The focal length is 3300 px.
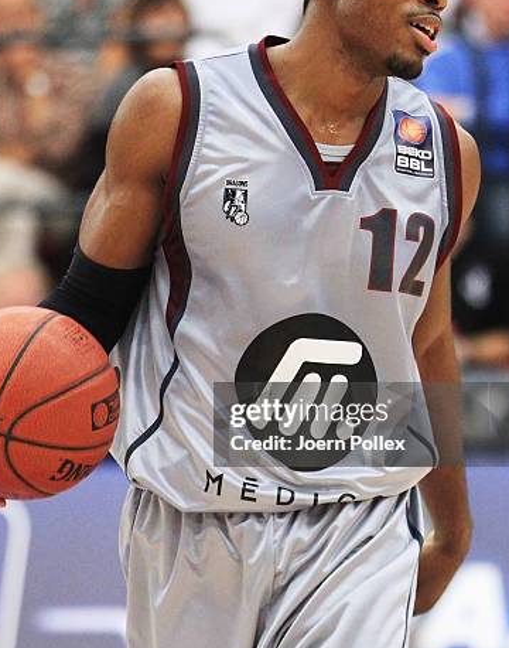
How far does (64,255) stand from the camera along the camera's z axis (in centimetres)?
1297

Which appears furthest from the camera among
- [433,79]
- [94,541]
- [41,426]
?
[433,79]

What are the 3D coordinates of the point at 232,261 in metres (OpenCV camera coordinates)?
(-0.04, -0.12, 6.46)

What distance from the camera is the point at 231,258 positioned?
646 cm

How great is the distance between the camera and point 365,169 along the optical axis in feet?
21.6

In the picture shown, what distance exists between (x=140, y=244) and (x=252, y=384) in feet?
1.26

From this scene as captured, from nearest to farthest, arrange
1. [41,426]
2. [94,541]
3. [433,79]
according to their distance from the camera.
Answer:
[41,426] < [94,541] < [433,79]

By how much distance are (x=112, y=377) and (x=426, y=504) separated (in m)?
1.28

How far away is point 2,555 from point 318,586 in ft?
10.0

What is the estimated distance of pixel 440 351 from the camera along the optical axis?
282 inches

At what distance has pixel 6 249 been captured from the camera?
13.0 m

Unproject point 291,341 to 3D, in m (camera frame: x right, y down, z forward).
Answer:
(0.07, 0.03, 6.45)

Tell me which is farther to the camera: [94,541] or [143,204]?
[94,541]

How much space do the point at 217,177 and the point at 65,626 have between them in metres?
2.95

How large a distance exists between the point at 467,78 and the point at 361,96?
6715 millimetres

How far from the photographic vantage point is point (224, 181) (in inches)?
255

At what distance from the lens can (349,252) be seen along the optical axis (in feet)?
21.3

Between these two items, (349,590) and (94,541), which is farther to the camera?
(94,541)

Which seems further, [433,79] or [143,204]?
[433,79]

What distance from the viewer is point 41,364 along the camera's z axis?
20.7ft

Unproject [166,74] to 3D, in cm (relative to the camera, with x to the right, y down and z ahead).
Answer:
(-18, -50, 661)

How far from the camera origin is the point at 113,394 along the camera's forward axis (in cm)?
640

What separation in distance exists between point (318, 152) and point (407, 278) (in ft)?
1.05
